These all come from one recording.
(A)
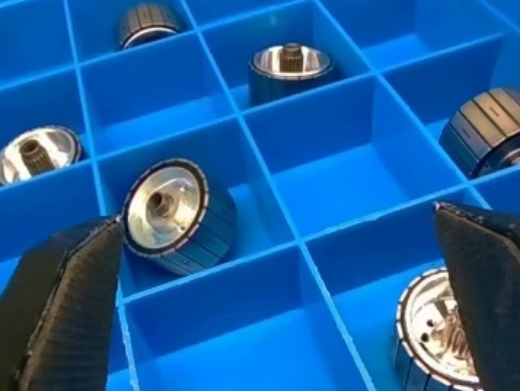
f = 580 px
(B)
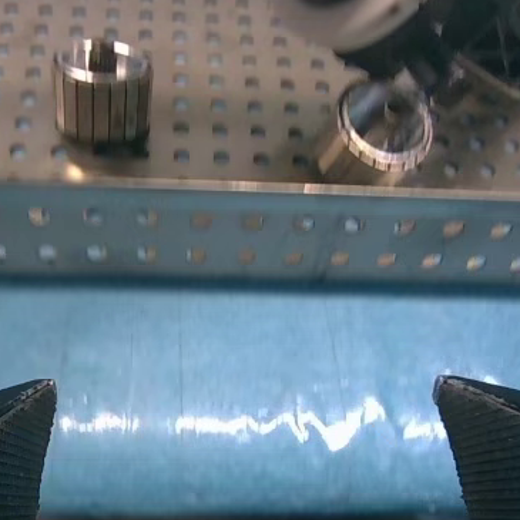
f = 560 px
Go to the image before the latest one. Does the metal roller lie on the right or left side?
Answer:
left
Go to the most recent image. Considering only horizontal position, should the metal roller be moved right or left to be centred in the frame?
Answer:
right
